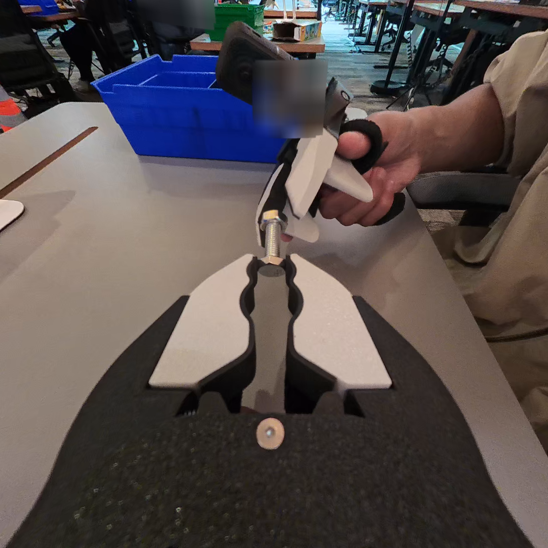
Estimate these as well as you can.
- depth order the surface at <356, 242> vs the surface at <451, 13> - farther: The surface at <451, 13>
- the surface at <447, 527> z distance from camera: 38mm
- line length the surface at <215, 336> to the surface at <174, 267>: 195mm
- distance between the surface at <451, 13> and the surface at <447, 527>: 3229mm
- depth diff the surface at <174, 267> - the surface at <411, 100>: -2386mm
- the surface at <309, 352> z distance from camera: 72mm
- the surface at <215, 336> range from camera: 76mm
